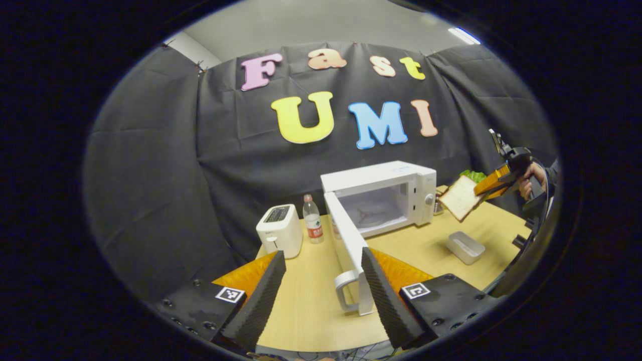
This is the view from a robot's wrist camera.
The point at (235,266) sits 82.1cm from the camera.
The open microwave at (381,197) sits 73.7cm from the camera.
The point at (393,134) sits 89.8cm from the camera.
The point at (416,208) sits 58.4cm from the camera.
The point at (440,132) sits 89.8cm from the camera.
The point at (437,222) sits 58.1cm from the camera.
